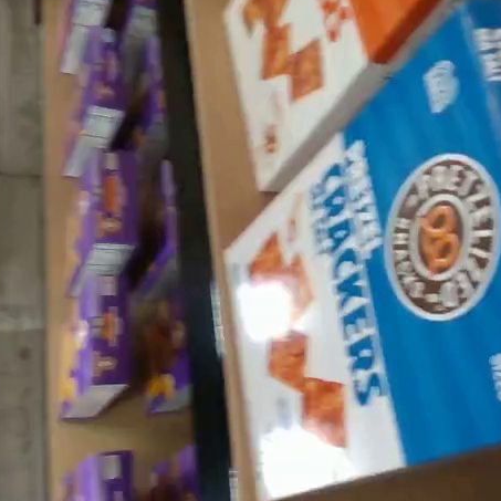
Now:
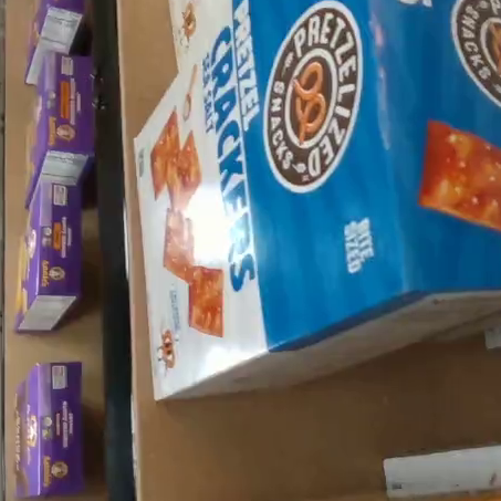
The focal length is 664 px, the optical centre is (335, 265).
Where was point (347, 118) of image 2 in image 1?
[485, 259]
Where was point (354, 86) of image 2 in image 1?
[492, 232]
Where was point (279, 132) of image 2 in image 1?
[405, 263]
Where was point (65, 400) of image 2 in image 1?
[120, 491]
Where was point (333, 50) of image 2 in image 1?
[463, 197]
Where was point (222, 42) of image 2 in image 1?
[333, 176]
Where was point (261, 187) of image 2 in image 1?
[387, 311]
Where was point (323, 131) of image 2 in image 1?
[457, 267]
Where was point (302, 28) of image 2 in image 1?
[425, 174]
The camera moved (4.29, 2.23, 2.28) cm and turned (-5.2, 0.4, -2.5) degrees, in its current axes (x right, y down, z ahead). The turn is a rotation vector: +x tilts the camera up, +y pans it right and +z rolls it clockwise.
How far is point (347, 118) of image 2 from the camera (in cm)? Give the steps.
Match in image 1: (485, 259)
Lens distortion: small
With the camera's turn undone = (485, 259) rotated by (5.2, -0.4, 2.5) degrees = (482, 205)
Parallax in x = 482 − 347 = 135 px
Pixels from centre = 482 − 335 = 147 px
Depth = (focal length × move right − pixels from centre × move ahead) ÷ parallax = (664 × 4.29 − 147 × 2.28) ÷ 135 = (2848.56 − 335.16) ÷ 135 = 2513.4 ÷ 135 = 18.6 cm
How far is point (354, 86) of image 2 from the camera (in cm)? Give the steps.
Match in image 1: (492, 232)
Lens distortion: small
With the camera's turn undone = (492, 232) rotated by (5.2, -0.4, 2.5) degrees = (491, 178)
Parallax in x = 491 − 354 = 137 px
Pixels from centre = 491 − 335 = 156 px
Depth = (focal length × move right − pixels from centre × move ahead) ÷ parallax = (664 × 4.29 − 156 × 2.28) ÷ 137 = (2848.56 − 355.68) ÷ 137 = 2492.88 ÷ 137 = 18.2 cm
